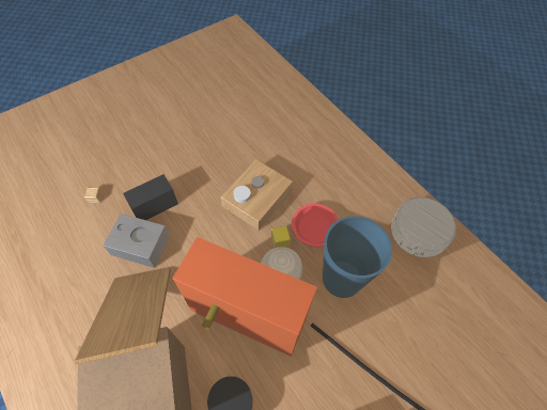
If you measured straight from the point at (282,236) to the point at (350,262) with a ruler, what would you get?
about 10.2 cm

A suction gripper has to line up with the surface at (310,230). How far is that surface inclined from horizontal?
about 0 deg

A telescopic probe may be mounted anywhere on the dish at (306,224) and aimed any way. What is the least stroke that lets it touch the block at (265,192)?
about 3.0 cm

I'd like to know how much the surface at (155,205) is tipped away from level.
about 90 deg

